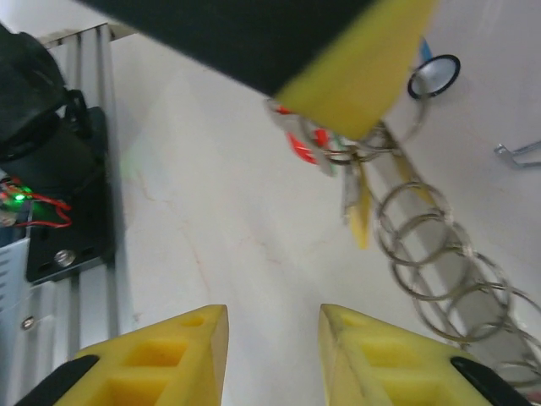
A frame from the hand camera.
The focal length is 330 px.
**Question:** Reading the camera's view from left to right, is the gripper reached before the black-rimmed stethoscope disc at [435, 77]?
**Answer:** yes

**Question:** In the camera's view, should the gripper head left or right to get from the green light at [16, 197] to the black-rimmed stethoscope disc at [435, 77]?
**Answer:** right

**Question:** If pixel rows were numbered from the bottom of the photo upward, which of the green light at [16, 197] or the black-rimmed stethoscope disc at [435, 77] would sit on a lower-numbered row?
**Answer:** the green light

